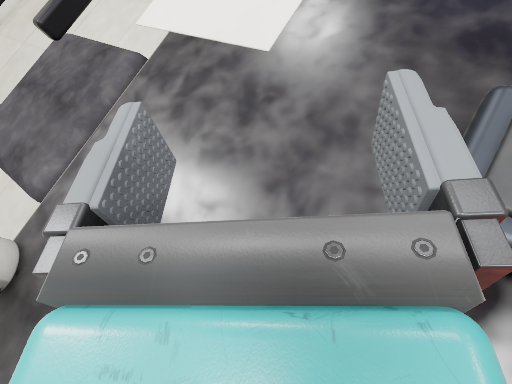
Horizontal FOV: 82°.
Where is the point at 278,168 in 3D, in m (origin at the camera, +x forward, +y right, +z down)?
(0.297, 0.023, -0.024)

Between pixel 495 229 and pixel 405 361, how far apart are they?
4.0 cm

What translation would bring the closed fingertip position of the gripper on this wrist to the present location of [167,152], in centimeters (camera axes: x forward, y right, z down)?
(1.3, -4.6, 1.1)

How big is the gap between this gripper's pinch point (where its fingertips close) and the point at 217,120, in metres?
0.235

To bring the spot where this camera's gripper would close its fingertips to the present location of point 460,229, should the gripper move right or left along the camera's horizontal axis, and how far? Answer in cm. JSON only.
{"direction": "right", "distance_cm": 4.5}

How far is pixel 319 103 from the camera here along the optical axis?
0.310 metres

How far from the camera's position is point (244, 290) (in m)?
0.061

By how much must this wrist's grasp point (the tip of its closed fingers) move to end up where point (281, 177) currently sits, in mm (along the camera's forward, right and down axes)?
(164, 22, 15)

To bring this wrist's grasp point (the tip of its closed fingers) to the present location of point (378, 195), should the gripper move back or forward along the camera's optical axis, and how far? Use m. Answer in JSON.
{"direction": "forward", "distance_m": 0.125}

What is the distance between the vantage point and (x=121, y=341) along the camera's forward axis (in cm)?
5.8

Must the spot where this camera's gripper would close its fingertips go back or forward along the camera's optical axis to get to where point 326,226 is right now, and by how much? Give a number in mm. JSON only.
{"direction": "back", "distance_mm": 62}

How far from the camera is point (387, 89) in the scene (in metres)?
0.105

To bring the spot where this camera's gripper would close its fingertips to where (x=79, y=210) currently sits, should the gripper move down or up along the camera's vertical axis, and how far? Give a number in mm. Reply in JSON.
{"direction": "down", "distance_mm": 36}

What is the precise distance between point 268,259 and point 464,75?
30.2 centimetres

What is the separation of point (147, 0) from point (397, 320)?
2588 millimetres

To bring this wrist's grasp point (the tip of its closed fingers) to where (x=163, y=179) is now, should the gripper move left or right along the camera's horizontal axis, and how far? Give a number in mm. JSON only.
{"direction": "left", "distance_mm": 45}

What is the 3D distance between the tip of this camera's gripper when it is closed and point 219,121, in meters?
0.233

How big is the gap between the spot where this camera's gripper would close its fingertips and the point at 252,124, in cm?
20.8

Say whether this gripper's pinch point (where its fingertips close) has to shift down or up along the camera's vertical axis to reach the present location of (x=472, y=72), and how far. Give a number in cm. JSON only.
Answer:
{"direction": "up", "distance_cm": 7.9}

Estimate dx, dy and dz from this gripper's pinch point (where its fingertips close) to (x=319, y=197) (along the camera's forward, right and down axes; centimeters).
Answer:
(14.3, 5.6, 3.5)
